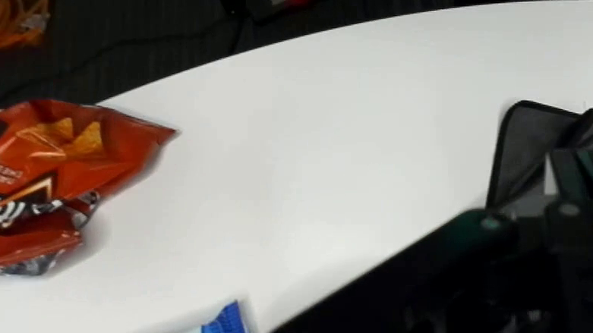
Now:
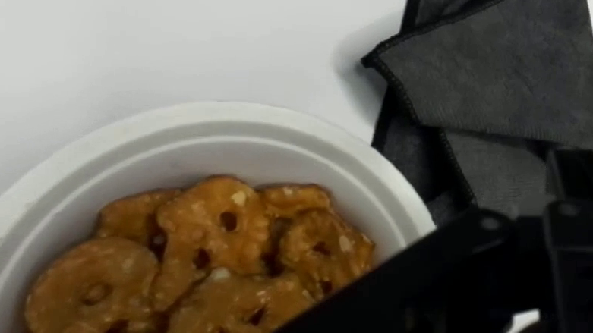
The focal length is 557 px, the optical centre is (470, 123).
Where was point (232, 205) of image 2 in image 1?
out of view
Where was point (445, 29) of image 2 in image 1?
[508, 207]
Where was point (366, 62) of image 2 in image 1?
hidden
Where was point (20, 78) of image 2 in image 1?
[283, 285]
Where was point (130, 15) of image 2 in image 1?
[329, 237]
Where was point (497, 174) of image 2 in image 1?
hidden
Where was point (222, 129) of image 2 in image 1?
hidden
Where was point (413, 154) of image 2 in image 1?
hidden
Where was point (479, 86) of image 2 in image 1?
hidden
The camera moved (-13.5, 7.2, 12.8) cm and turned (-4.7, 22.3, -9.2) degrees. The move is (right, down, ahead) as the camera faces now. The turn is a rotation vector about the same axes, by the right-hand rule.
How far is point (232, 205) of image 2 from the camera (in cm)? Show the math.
Match in image 1: out of view, so can't triangulate
Depth ≈ 20.3 cm
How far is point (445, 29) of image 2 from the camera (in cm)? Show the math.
Match in image 1: (508, 207)
Lens distortion: small
Without the rotation = (508, 207) rotated by (4.7, -22.3, 9.2) degrees = (275, 151)
Shift in x = 275 - 445 = -170 px
Pixels from centre = 275 - 470 = -195 px
Depth = (focal length * move right - pixels from centre * move ahead) / shift = (557 * (-13.5) - (-195) * 12.8) / (-170) = (-7519.5 - (-2496)) / (-170) = -5023.5 / (-170) = 29.6 cm
